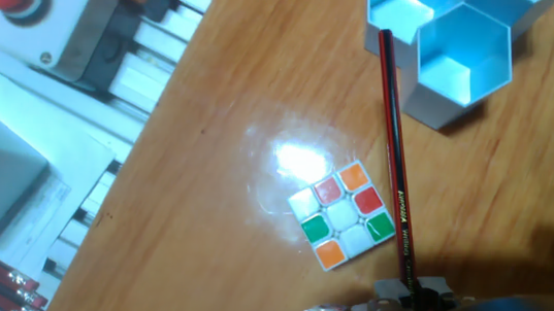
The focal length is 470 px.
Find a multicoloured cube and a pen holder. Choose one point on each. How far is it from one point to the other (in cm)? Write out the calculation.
Multicoloured cube: pixel (343, 215), depth: about 29.9 cm
Pen holder: pixel (463, 52), depth: about 33.8 cm
Difference in the image plane: about 14.6 cm
Depth difference = 33.8 - 29.9 = 3.9 cm
Straight-line distance = sqrt(difference in the image plane^2 + depth difference^2) = sqrt(14.6^2 + 3.9^2) = 15.1 cm
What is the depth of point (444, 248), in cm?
35.2
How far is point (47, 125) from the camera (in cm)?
36.4
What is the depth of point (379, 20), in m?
0.361
